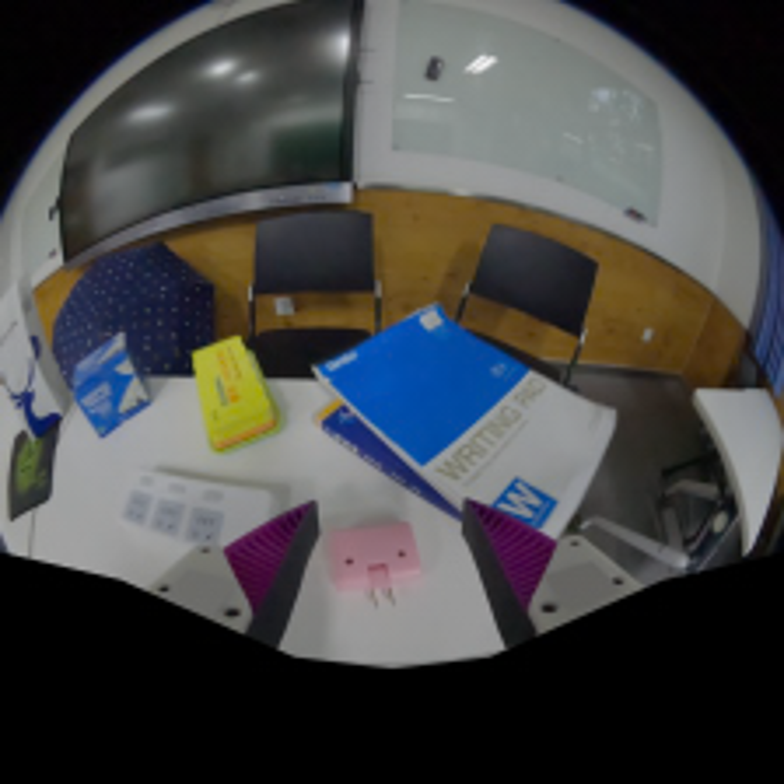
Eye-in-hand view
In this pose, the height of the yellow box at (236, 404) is 4 cm.
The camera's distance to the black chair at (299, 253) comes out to 94 cm.
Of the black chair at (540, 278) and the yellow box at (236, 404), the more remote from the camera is the black chair.
